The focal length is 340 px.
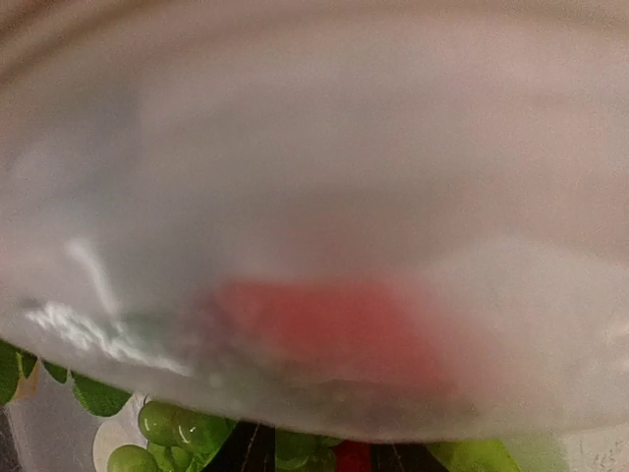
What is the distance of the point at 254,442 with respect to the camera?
68 millimetres

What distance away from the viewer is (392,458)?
6.2cm

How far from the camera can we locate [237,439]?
0.219 feet

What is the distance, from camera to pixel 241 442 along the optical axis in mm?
66
